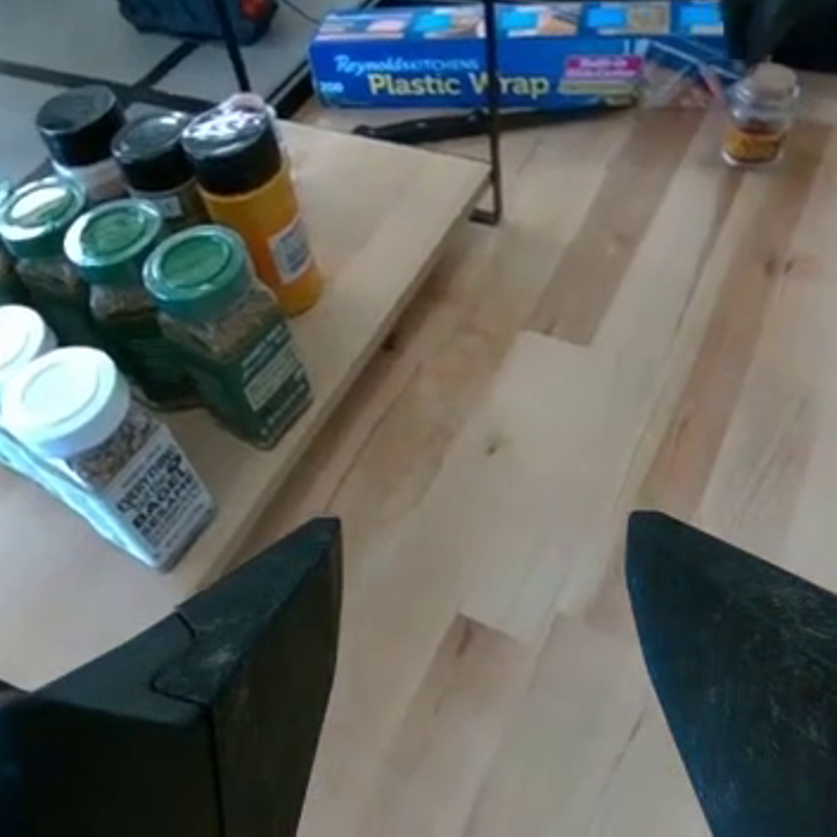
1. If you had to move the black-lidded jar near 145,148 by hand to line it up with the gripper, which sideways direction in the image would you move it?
right
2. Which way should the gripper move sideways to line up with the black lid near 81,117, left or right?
left
